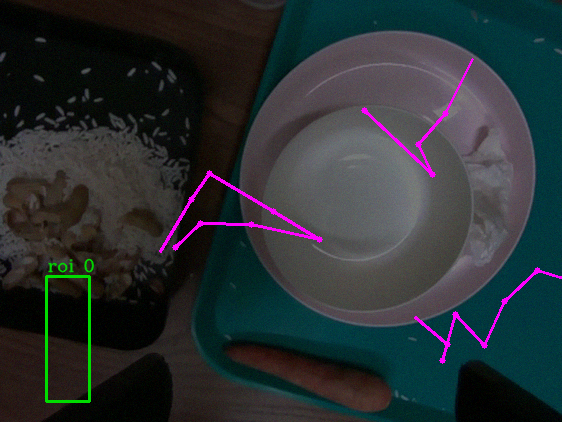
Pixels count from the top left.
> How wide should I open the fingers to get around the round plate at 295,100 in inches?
Around 7 inches
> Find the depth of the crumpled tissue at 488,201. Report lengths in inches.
Around 10 inches
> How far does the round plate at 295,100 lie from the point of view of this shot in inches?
Around 10 inches
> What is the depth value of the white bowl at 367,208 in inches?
Around 11 inches
